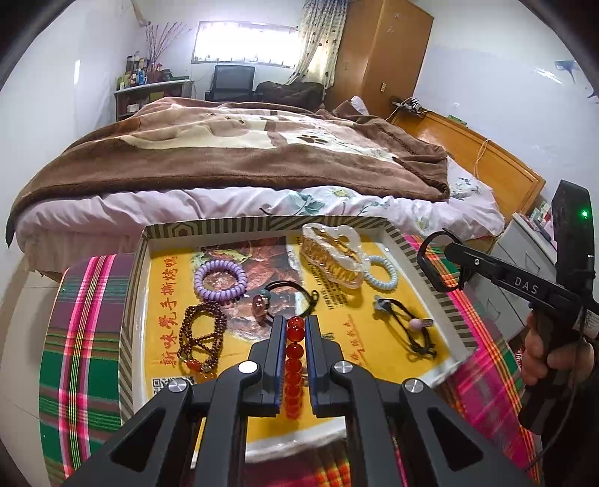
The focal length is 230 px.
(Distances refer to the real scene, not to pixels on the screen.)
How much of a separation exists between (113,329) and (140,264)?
0.072m

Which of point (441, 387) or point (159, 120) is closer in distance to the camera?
point (441, 387)

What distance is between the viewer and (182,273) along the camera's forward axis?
0.728ft

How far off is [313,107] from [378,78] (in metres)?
0.741

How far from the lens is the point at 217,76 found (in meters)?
1.668

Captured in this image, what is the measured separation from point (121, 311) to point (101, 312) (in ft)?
0.089

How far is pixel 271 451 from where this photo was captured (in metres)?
0.108

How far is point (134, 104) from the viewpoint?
54.19 inches

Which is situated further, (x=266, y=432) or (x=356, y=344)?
(x=356, y=344)

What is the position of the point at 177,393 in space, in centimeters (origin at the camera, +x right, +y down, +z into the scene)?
(-4.0, 4.4, 6.1)

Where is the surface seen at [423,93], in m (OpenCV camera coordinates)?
(1.138, -1.512, 1.421)

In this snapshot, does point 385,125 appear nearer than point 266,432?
No

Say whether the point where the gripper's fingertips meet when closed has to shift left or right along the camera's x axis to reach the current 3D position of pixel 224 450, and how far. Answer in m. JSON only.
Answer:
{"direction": "left", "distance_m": 0.018}

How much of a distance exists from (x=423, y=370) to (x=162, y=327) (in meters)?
0.257

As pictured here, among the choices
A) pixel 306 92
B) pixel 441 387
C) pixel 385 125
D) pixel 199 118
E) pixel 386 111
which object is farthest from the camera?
pixel 306 92

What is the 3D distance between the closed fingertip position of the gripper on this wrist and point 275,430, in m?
0.092

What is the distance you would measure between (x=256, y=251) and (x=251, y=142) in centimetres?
59.0

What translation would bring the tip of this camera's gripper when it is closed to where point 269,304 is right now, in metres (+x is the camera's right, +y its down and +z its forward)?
(-0.026, 0.005, 0.083)

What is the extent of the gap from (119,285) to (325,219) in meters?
0.263

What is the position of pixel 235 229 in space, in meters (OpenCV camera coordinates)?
(-0.072, -0.038, 0.262)

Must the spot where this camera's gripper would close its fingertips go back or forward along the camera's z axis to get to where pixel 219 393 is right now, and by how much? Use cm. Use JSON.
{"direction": "back", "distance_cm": 6.7}

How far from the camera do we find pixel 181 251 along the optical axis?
0.244 m

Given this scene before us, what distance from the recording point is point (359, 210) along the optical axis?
20.17 inches

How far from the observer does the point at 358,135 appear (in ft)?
4.161

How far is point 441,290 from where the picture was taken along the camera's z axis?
0.204m

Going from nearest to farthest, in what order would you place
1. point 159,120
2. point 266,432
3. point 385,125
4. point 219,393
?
point 219,393 < point 266,432 < point 159,120 < point 385,125

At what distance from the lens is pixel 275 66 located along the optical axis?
5.943 feet
